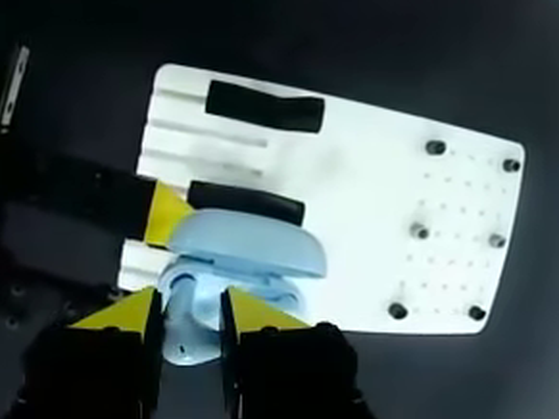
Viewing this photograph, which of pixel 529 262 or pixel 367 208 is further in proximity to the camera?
pixel 529 262

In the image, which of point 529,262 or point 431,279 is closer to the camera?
point 431,279

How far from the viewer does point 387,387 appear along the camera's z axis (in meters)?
0.310

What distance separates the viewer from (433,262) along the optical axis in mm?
294

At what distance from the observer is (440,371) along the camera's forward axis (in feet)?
1.044

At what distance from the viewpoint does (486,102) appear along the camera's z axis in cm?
29.0

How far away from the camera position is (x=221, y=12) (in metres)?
0.246

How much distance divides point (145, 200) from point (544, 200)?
343 mm

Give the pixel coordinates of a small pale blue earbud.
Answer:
(181, 327)

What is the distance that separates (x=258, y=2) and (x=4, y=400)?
374mm

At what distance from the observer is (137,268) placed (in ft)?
0.842

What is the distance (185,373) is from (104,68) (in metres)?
0.224

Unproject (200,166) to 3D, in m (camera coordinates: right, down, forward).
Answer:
(-0.050, -0.027, 0.253)

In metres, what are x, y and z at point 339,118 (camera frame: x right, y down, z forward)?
(0.040, -0.059, 0.265)

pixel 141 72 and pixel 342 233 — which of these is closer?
pixel 141 72

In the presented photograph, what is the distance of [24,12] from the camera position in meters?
0.220

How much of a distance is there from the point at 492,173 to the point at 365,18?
0.513 ft

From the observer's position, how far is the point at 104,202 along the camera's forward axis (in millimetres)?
125
